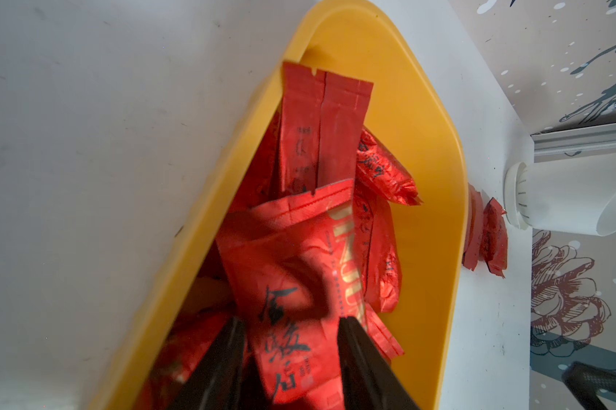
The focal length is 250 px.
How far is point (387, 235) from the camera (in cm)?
16.1
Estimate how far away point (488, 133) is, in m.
0.404
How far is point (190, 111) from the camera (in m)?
0.127
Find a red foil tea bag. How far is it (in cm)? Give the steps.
Location: (383, 175)
Opposite edges: (369, 187), (397, 160)
Apparent size = √((397 − 369)² + (187 − 160)²) = 39 px
Physical size ≈ 2.1 cm
Distance = focal length × physical size ÷ apparent size = 250 × 2.1 ÷ 39 = 13.5 cm
